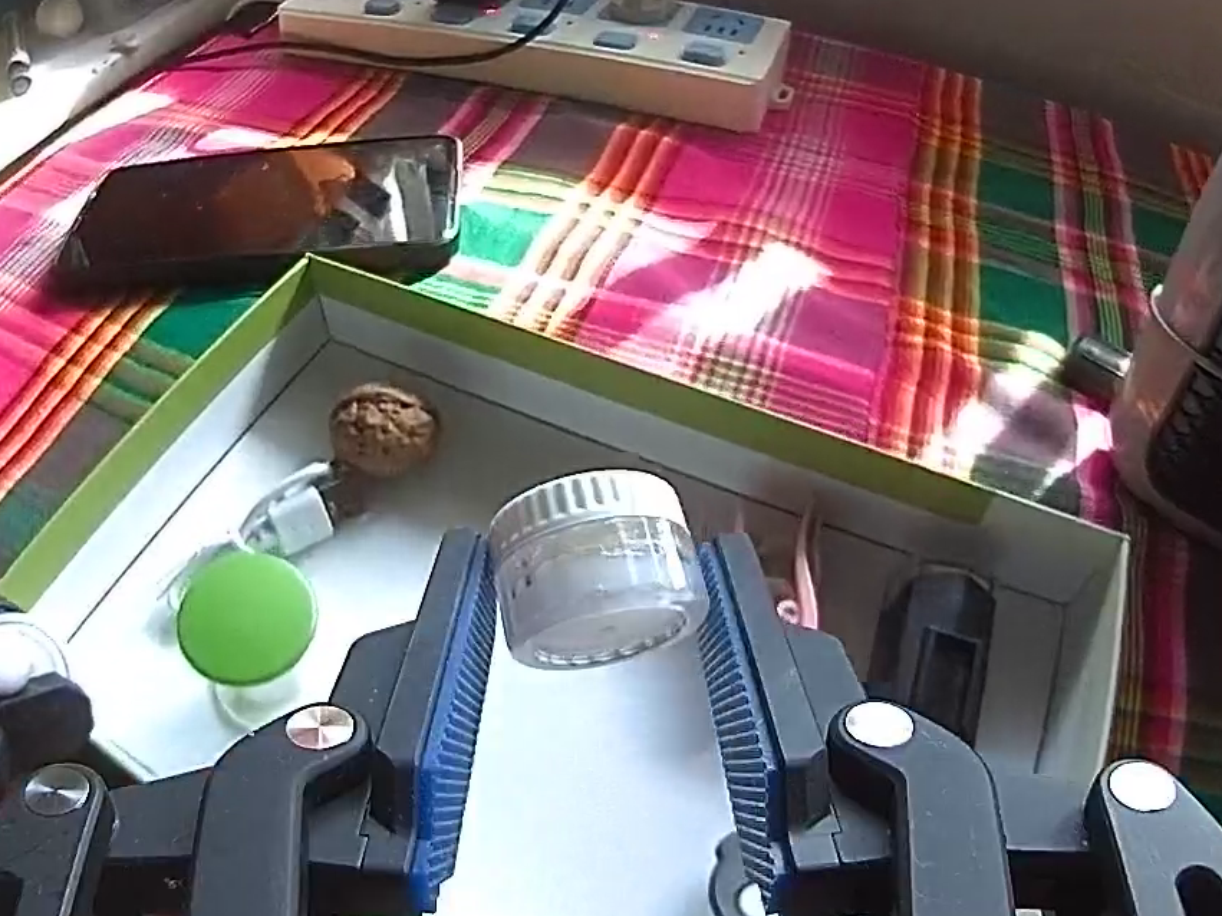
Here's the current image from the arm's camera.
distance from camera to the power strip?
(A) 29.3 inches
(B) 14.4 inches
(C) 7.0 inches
B
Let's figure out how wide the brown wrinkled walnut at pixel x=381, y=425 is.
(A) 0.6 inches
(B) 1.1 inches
B
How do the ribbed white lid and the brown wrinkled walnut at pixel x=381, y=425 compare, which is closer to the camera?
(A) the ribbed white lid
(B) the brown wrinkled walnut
A
